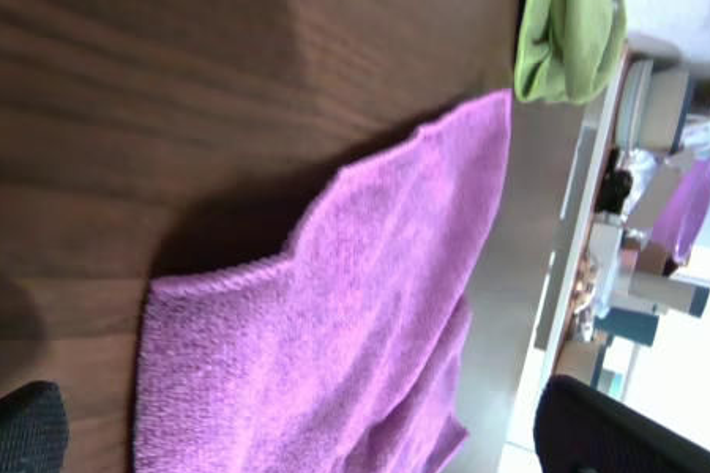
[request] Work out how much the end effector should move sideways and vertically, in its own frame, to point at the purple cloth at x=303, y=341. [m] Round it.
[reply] right by 0.01m, down by 0.05m
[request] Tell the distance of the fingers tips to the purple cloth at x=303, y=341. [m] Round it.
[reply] 0.09m
